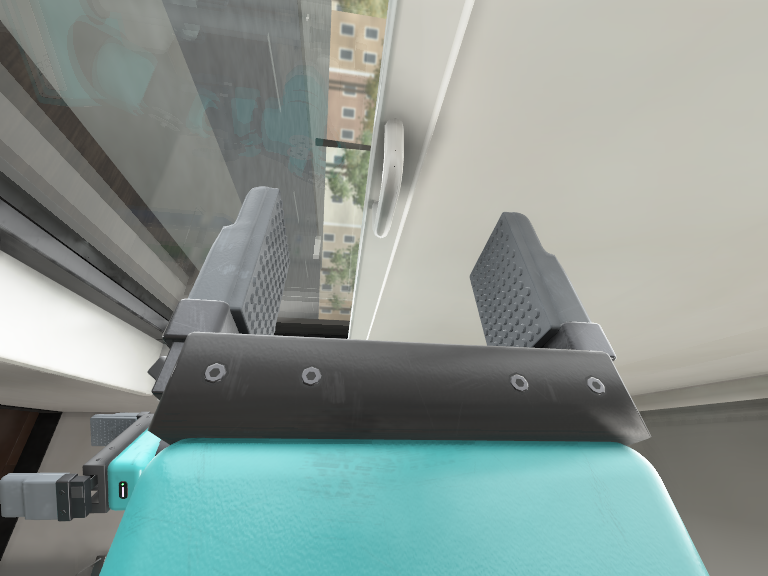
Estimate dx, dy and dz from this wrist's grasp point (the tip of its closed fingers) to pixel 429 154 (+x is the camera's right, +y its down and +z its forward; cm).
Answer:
(2.1, -4.5, 2.6)

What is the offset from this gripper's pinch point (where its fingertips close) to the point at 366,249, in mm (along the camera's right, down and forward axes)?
(-14, -6, 88)

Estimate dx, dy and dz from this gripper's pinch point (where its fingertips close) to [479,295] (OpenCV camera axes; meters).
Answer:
(0.039, 0.023, 0.006)

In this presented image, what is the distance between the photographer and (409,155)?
14.6 cm

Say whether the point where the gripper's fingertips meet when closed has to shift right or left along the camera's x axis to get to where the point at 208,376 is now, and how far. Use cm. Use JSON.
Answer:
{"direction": "left", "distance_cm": 3.4}

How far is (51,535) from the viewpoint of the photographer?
146.8 cm

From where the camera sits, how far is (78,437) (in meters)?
1.64

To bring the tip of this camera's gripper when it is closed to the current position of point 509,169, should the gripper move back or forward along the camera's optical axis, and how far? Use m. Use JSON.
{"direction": "forward", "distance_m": 0.035}

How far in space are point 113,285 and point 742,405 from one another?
165.1cm

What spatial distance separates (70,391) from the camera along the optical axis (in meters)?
1.01

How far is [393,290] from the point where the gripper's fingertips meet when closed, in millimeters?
167

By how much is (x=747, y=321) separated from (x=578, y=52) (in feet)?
1.51

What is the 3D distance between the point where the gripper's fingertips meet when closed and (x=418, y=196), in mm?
65

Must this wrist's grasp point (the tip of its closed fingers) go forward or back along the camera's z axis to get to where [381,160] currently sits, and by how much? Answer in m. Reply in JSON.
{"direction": "forward", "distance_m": 0.019}

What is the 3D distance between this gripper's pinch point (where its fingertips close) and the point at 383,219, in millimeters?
19

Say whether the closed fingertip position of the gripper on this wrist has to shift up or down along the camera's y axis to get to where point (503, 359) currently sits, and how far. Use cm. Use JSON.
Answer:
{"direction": "down", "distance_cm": 3.6}

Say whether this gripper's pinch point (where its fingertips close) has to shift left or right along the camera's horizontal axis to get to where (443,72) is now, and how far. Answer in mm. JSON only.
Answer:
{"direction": "right", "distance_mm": 19}

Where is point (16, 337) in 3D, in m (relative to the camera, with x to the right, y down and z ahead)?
(-0.528, 0.071, 0.456)

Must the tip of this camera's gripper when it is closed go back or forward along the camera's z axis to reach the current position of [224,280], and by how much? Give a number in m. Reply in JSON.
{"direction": "back", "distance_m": 0.049}

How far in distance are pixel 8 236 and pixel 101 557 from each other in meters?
1.85
